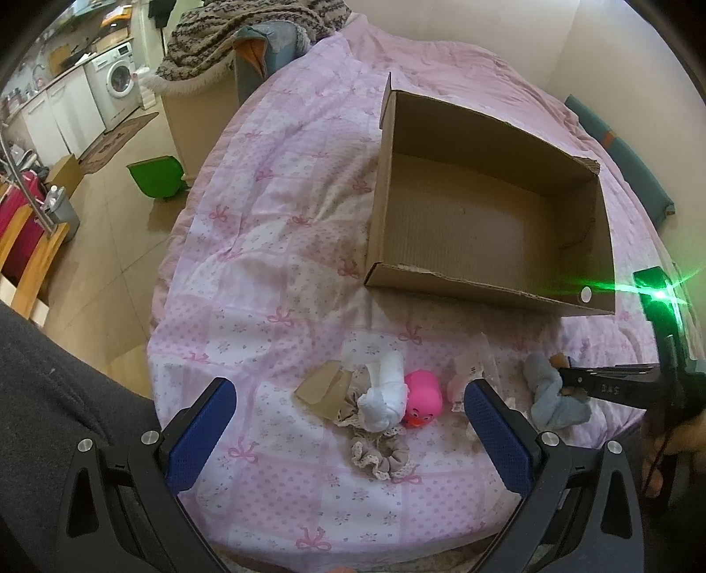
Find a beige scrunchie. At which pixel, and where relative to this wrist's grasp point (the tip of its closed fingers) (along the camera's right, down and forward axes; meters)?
(384, 454), offset (0.027, 0.084, 0.053)

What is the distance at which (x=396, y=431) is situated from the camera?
0.624 feet

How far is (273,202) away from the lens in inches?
12.13

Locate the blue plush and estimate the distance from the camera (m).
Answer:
(552, 397), 0.193 m

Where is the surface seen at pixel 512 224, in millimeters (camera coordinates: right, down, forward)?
(213, -100, 302)

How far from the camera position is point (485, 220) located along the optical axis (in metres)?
0.301

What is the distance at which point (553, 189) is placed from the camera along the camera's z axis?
0.929 ft

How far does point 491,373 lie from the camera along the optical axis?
202 mm

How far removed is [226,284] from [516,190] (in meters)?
0.388

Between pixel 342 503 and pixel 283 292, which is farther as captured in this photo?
pixel 283 292

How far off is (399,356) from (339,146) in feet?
1.067

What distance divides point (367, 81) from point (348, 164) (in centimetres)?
37.7

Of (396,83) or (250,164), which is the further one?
(396,83)

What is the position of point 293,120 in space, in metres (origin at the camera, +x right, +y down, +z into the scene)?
(-0.088, -0.281, 0.350)

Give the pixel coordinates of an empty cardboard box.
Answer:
[486, 282]

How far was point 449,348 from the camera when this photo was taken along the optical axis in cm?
25.0

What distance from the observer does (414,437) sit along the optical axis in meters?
0.204

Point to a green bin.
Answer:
[159,179]

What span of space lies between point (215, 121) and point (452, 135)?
71.5cm

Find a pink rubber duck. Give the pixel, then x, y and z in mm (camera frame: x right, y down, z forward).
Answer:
(424, 401), at (56, 77, 190)

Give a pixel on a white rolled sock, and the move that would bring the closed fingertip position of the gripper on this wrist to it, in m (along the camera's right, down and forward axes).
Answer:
[384,397], offset (0.025, 0.035, 0.054)

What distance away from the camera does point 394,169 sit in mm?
303
